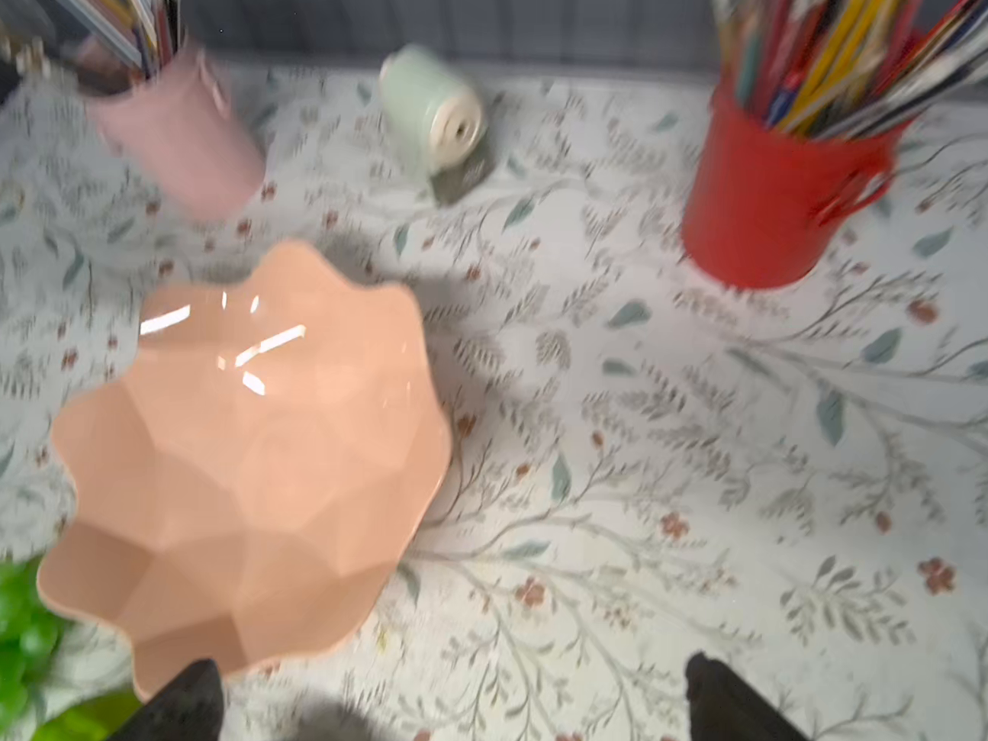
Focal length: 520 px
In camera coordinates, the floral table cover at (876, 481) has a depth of 11.3 inches.
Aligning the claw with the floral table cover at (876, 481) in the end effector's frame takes 9.2 inches right and 3.2 inches down.
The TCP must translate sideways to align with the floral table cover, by 9.2 inches right.
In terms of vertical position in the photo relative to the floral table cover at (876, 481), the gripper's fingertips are further down.
